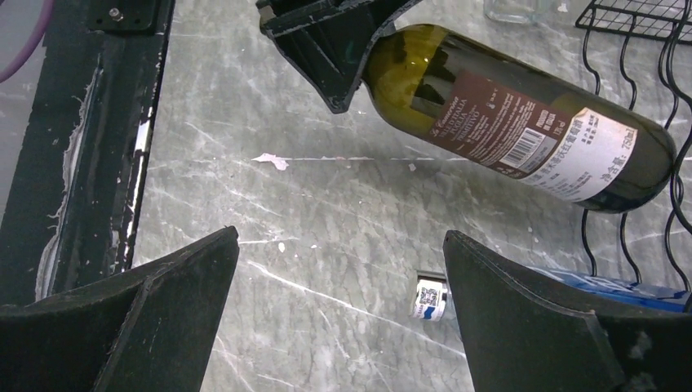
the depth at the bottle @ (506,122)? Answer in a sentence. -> The camera is separated from the bottle @ (506,122) by 0.222 metres.
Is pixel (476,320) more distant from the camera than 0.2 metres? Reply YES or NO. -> NO.
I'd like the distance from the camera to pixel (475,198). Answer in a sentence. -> In camera coordinates, pixel (475,198) has a depth of 0.332 metres.
